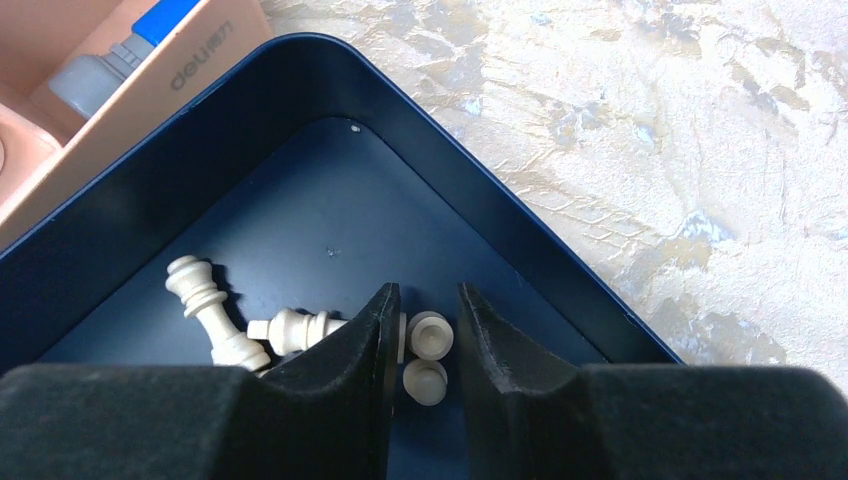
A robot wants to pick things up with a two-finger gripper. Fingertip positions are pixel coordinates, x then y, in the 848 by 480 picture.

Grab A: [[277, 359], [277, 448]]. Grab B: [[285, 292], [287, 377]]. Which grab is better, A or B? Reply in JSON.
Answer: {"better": "B", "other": "finger_hits_object"}

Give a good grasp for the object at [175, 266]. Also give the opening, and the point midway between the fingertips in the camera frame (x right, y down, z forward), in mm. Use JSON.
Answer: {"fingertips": [[232, 407], [297, 265]], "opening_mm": 55, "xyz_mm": [-61, 32, 158]}

